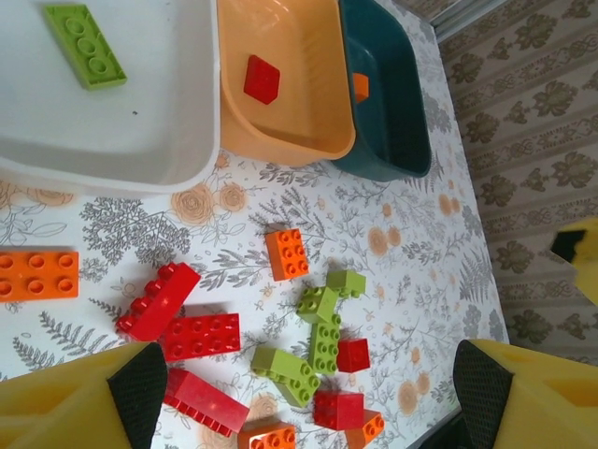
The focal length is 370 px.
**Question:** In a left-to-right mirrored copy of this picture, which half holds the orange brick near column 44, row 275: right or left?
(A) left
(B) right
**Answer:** B

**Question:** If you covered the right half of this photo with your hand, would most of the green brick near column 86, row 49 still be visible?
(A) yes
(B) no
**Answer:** A

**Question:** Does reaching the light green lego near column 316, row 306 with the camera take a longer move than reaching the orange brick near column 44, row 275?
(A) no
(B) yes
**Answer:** B

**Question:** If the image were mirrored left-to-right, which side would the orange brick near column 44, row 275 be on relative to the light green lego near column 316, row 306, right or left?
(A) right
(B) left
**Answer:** A

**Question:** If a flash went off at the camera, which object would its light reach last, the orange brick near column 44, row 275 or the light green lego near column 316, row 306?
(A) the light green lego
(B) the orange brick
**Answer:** A

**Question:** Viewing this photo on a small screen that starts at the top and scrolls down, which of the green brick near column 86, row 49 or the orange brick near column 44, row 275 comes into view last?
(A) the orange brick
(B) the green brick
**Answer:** A

